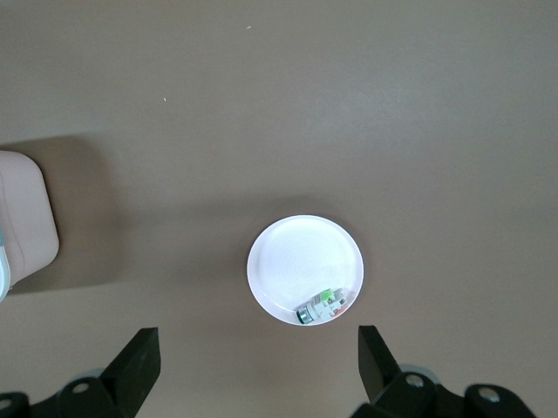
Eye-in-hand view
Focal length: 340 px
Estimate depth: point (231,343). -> 58.6 cm.
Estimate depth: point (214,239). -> 55.6 cm.
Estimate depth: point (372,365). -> 12.3 cm.
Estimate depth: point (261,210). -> 54.1 cm.
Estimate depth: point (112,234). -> 56.9 cm.
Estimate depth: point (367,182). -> 52.1 cm.
